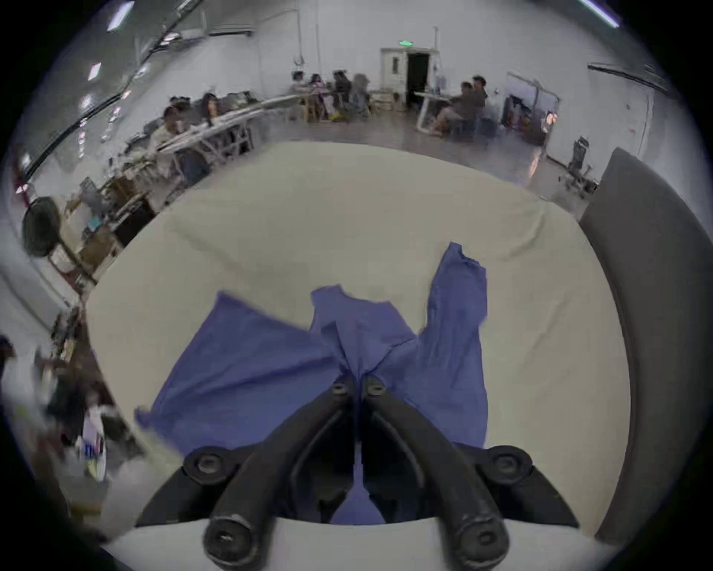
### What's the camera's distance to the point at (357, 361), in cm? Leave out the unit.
32.9

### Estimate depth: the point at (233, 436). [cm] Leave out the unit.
24.6

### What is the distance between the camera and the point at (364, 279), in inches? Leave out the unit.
17.5

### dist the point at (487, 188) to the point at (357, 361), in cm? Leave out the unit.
92.8

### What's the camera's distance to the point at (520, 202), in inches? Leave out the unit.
28.7

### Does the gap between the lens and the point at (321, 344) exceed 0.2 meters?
yep

